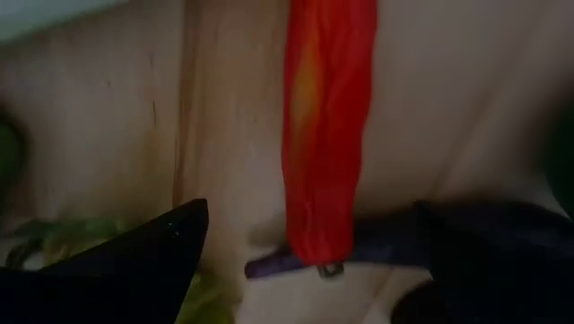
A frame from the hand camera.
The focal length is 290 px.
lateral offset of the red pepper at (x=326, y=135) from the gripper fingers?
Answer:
Right: 0.3 cm
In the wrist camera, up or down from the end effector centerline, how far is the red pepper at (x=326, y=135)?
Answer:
Up: 3.0 cm
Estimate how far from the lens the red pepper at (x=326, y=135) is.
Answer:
10.3 cm
